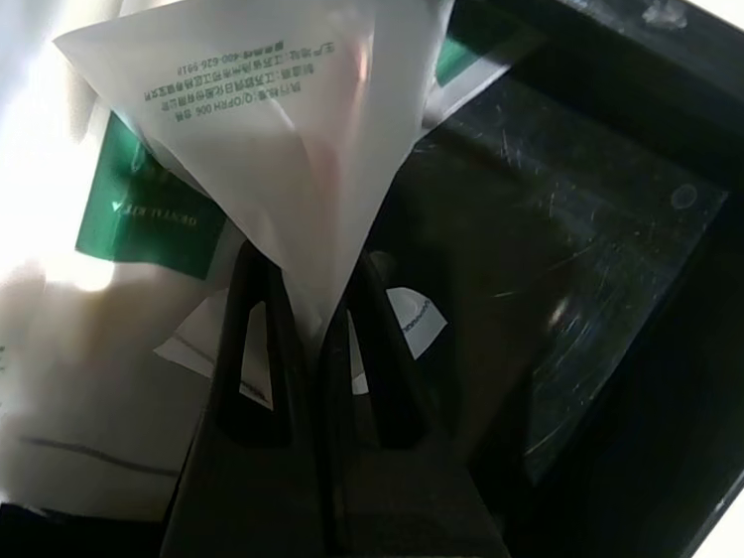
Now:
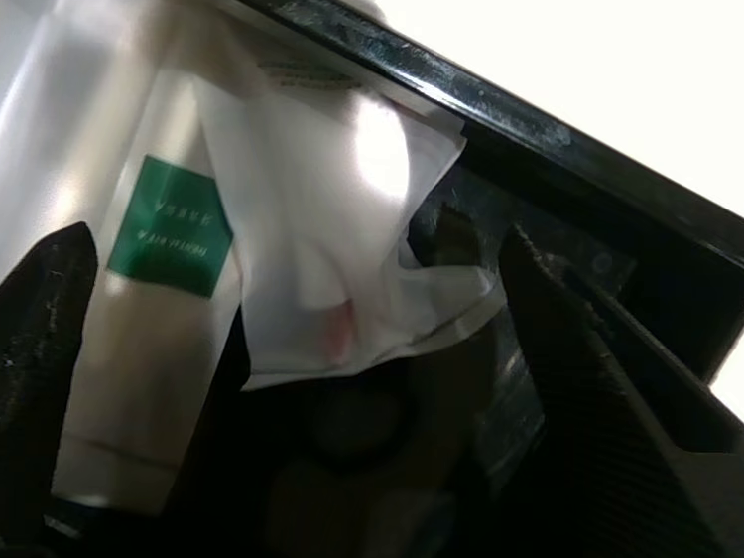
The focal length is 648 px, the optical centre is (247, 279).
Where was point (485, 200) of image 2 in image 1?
[537, 120]
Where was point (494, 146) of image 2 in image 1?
[577, 42]
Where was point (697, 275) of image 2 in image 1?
out of view
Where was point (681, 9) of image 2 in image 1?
out of view
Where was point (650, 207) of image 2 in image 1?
out of view
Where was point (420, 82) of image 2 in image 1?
out of view
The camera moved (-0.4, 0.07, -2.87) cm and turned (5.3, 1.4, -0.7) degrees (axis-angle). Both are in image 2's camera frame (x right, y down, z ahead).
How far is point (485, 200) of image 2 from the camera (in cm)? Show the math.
In image 1: (537, 120)
Lens distortion: small
Corrected for the turn = (537, 120) rotated by (-5.3, -1.4, 0.7) degrees = (515, 187)
Disparity in x = 515 - 485 = 30 px
Pixels from centre = 515 - 247 = 268 px
Depth = (focal length * move right - pixels from centre * move ahead) / disparity = (648 * (-0.4) - 268 * (-2.87)) / 30 = (-259.2 - (-769.16)) / 30 = 509.96 / 30 = 17.0 cm
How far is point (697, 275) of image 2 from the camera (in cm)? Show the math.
In image 1: out of view, so can't triangulate
Estimated depth ~ 13.3 cm
